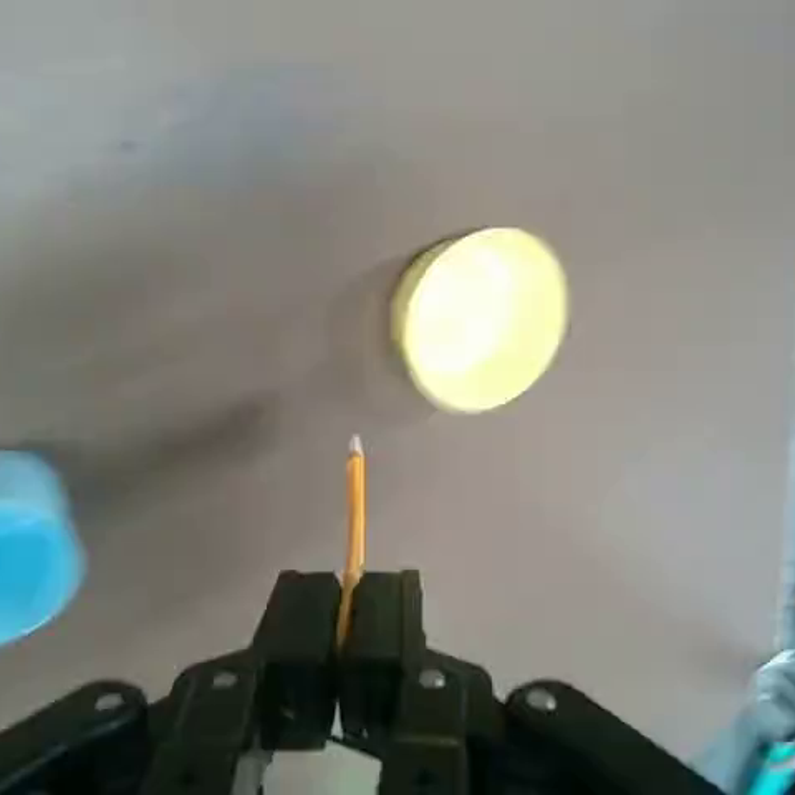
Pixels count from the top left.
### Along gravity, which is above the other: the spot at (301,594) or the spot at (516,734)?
the spot at (516,734)

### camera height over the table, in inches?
about 15.0 inches

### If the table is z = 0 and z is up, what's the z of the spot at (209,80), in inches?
about 0.0 inches

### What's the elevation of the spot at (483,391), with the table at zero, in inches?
about 1.3 inches

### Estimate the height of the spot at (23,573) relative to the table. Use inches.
about 1.7 inches

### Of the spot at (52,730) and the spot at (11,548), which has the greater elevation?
the spot at (52,730)

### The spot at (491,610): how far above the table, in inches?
about 0.0 inches

